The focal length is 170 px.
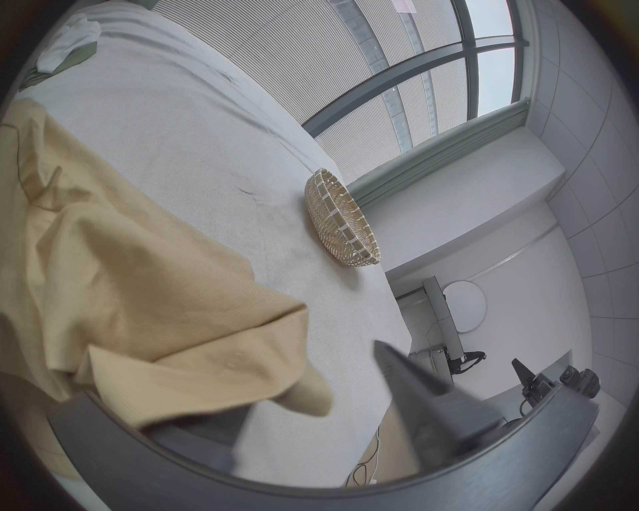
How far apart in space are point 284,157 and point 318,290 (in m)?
0.37

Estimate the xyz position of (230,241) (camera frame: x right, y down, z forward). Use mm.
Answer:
(-99, -16, 181)

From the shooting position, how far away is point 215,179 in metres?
0.20

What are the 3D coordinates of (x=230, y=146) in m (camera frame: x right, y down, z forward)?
(-0.152, -0.190, 0.247)

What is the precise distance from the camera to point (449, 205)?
1439 millimetres

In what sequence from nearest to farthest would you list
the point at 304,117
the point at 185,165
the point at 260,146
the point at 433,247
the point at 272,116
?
the point at 185,165 → the point at 260,146 → the point at 272,116 → the point at 304,117 → the point at 433,247

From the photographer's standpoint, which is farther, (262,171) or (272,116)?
(272,116)

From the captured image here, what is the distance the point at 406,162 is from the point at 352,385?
1.77 m

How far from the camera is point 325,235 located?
13.07 inches

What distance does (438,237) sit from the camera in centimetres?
146.9

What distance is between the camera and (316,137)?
1150 mm

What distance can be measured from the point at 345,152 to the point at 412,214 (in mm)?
922

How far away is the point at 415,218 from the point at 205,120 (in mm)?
1838

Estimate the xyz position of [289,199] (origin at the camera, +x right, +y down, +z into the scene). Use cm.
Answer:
(-6.0, -11.3, 33.7)

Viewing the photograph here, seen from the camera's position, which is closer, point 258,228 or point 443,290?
point 258,228

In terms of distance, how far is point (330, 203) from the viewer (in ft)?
0.98

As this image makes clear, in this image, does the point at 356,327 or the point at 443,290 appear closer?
the point at 356,327

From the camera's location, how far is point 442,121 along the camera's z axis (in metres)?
1.12

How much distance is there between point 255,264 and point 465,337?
259.0cm

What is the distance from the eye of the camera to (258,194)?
25.9 centimetres

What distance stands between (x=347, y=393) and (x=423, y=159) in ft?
6.23

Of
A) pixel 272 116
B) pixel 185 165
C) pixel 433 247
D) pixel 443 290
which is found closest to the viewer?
pixel 185 165

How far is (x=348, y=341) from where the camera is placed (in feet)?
0.93
